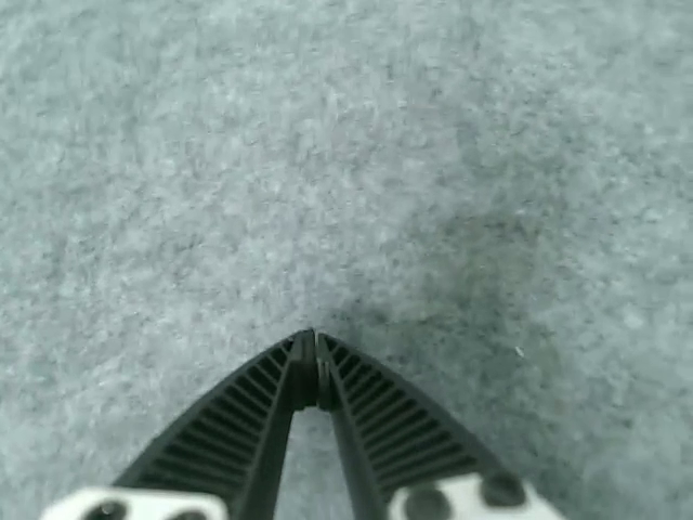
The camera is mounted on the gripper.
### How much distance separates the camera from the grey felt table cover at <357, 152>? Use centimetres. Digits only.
17.7

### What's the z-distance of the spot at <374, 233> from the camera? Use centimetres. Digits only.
16.8

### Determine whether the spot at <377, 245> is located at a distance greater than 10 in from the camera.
no

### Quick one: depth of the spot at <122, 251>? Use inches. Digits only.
6.6

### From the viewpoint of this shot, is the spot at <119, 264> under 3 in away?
no

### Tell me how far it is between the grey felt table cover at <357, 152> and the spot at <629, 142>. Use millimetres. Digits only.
97

